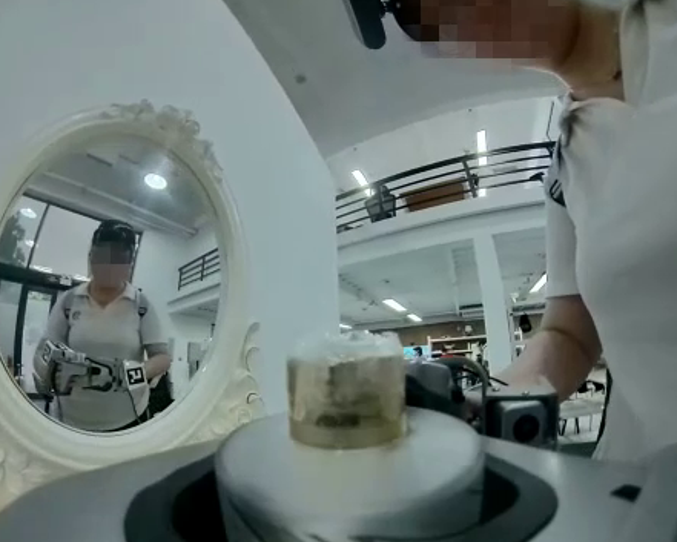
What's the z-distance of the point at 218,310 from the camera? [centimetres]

approximately 49.8cm

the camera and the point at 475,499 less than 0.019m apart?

no

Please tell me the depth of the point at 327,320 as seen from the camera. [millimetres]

approximately 927mm

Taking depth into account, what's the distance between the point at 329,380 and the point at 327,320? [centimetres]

approximately 87.3cm

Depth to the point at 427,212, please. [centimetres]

approximately 282.9cm

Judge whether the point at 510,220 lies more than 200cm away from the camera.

yes

